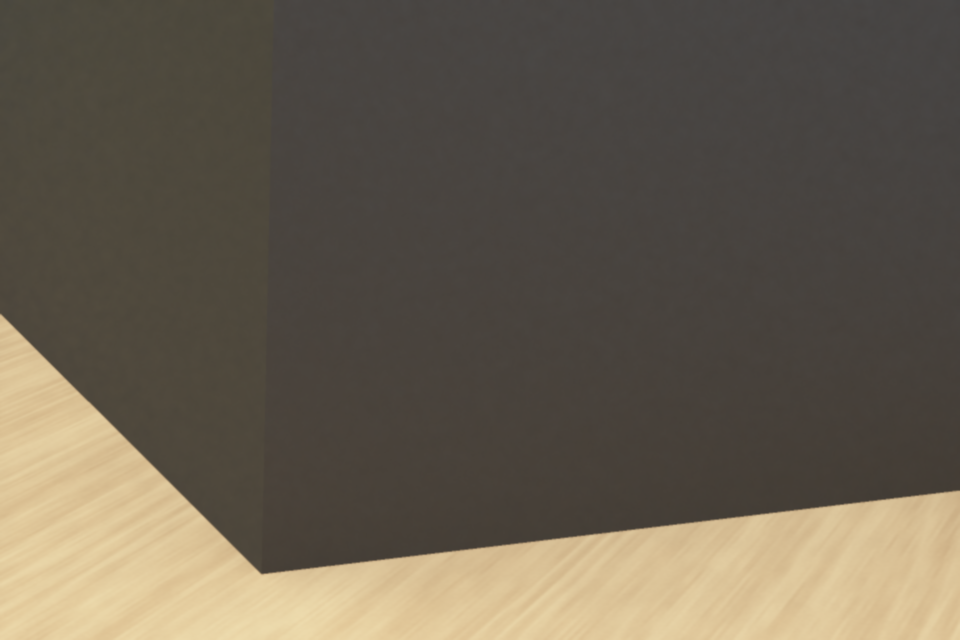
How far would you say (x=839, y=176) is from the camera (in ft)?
1.26

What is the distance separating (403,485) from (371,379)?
0.76 inches

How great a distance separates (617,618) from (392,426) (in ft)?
0.16

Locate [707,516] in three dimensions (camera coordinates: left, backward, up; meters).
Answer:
(-0.040, -0.390, -0.034)

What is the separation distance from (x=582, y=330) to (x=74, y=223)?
0.407ft

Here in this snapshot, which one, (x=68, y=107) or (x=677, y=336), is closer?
(x=677, y=336)

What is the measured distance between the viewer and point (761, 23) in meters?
0.37

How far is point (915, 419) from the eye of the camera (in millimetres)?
405

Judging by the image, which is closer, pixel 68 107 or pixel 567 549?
pixel 567 549

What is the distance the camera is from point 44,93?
18.06 inches

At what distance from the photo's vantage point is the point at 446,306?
1.175 feet

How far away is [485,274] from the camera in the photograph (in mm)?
360

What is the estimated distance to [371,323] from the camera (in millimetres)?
353

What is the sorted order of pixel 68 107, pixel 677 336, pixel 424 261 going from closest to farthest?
pixel 424 261 < pixel 677 336 < pixel 68 107

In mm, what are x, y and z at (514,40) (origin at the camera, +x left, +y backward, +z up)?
(-5, -352, 44)

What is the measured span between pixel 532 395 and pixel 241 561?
0.179 feet

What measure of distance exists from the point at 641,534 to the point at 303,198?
0.09m

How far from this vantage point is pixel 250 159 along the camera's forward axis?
34.7cm

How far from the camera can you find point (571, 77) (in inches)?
14.09

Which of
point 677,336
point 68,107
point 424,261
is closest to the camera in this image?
point 424,261

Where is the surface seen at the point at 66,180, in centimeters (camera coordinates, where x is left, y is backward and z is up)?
(8.2, -44.8, 2.8)

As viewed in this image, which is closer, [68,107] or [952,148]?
[952,148]

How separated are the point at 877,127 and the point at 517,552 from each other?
96 millimetres
